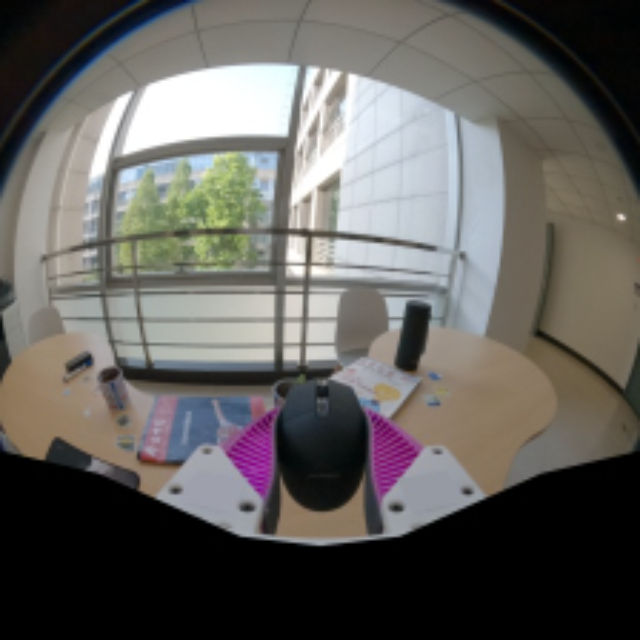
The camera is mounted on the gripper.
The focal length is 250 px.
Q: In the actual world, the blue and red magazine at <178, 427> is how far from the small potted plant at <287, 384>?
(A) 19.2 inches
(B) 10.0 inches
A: B
